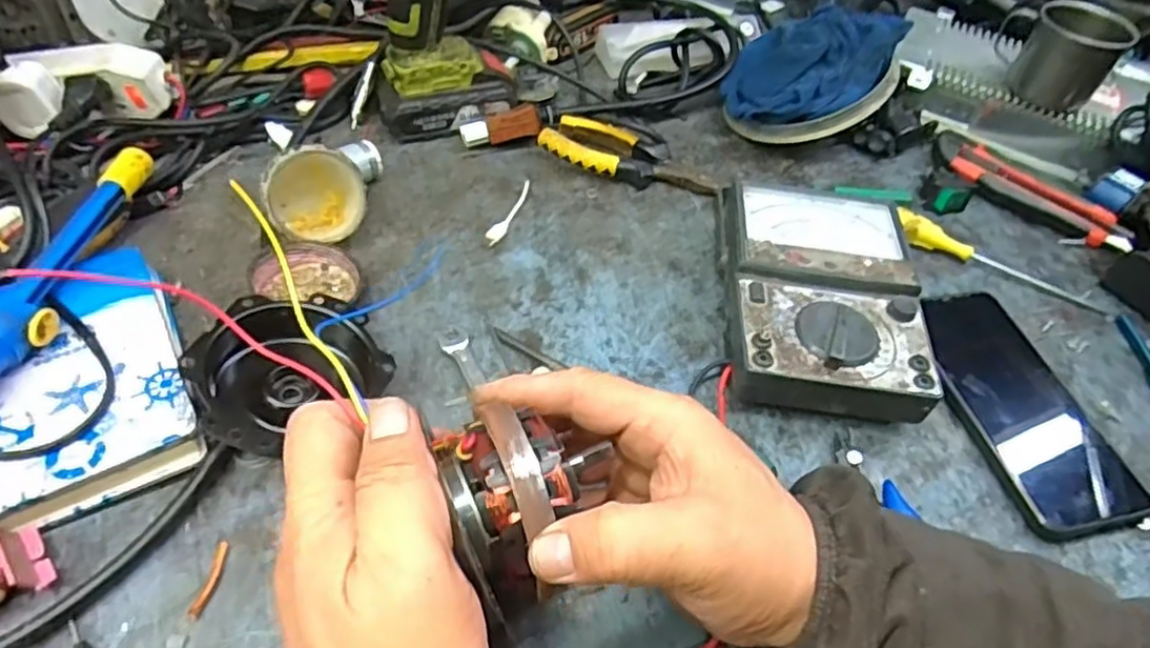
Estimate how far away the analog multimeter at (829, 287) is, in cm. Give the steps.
Opposite edges: (829, 194), (829, 415)
Actual size across the view ~ 13.9 cm
Apparent size = 415 - 194 = 221 px
Focal length ~ 700 px
Depth = focal length * actual size / apparent size = 700 * 13.9 / 221 = 44.0 cm
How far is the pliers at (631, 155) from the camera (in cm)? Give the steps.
Opposite edges: (542, 127), (721, 189)
Actual size across the view ~ 14.5 cm
Apparent size = sqrt((721 - 542)**2 + (189 - 127)**2) = 189 px
Depth = focal length * actual size / apparent size = 700 * 14.5 / 189 = 53.7 cm
